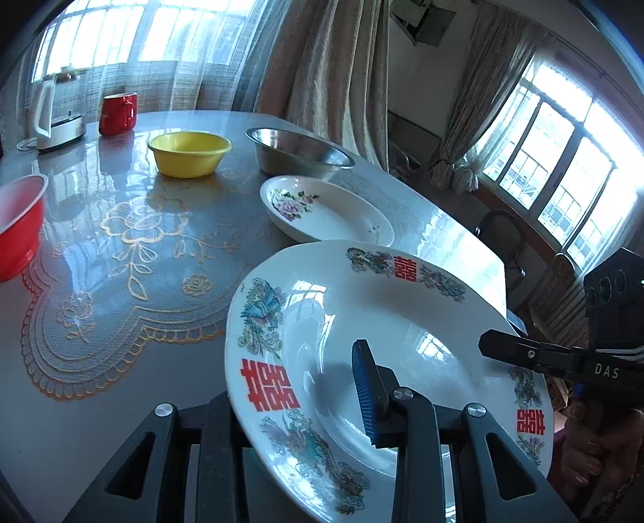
How far does point (460, 203) lie from the point of view of this shot? Report lengths in cm. 187.1
how far away is point (203, 171) from the camera in this shot
Report lengths in cm. 25.7
Is point (254, 375) nearer than 3.5 cm to the camera or not? (Y/N) N
In this picture, how far from the camera is point (463, 250)? Report lengths in cm. 42.6
What's the camera's distance to point (270, 284)? Report lengths in cm. 11.1
Please compare point (253, 204) and point (329, 379) and say which is nearer to the camera. point (329, 379)
Could you work out the distance between point (253, 204) and point (463, 250)? Report lengths in cm. 39.9
Tell me the distance between point (254, 375) and point (270, 284). Report lengths in cm. 4.6
